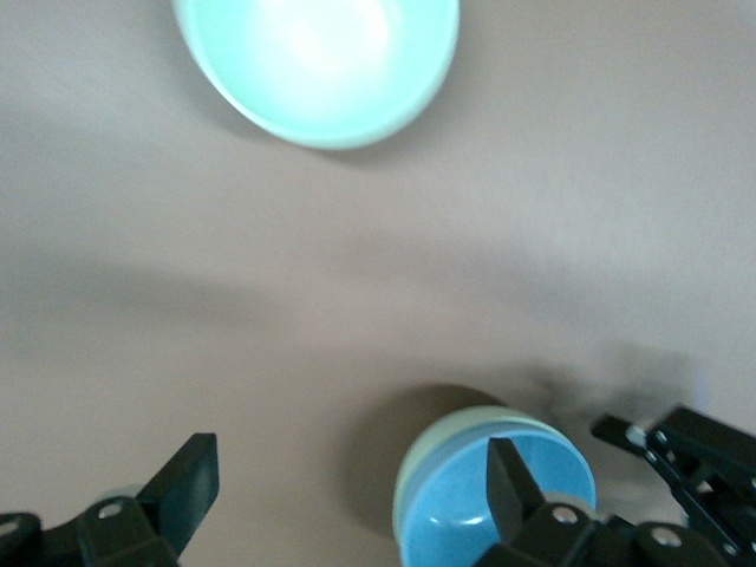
What's the planar correction from the current tool axis to the blue bowl located at 326,73?
A. 23mm left / 180mm down
B. 23mm right / 180mm up
C. 23mm right / 180mm down
D. 23mm left / 180mm up
D
How far forward, along the gripper's axis, is the blue bowl located at 326,73 from the tips of the jaws?
A. 61mm
B. 124mm
B
